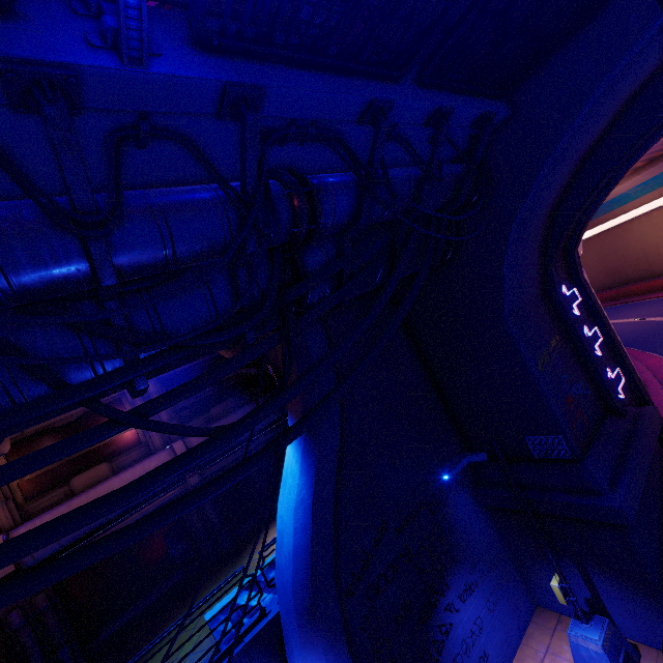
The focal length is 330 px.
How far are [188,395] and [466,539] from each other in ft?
29.9

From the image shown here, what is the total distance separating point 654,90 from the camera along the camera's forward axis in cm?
678

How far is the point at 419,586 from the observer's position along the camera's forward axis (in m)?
8.03

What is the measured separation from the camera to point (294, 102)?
11.5 feet

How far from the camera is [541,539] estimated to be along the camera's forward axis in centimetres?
792

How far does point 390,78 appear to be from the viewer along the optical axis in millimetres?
4383

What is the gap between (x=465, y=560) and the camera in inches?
353

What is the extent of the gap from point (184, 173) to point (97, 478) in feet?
39.8

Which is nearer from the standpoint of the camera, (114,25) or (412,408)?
(114,25)

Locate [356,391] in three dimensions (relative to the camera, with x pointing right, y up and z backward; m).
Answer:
(0.67, -1.58, -8.80)

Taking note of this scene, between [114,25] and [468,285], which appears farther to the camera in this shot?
[468,285]

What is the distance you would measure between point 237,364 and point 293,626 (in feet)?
19.2

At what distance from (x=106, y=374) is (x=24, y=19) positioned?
2770mm

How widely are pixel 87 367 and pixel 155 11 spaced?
341cm

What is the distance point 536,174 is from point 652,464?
27.4ft

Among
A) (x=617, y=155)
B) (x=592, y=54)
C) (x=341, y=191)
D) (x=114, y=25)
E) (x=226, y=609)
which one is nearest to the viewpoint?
(x=114, y=25)

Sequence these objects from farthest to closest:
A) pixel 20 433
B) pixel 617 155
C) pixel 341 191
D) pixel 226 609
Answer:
pixel 20 433 → pixel 226 609 → pixel 617 155 → pixel 341 191

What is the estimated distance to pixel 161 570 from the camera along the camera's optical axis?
11945 mm

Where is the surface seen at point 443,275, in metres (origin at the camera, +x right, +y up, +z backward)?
(3.01, 1.51, -8.87)

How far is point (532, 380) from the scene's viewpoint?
8.07 m

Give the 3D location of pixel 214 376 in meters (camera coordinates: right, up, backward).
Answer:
(-1.46, -0.56, -4.14)

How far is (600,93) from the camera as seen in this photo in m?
5.68
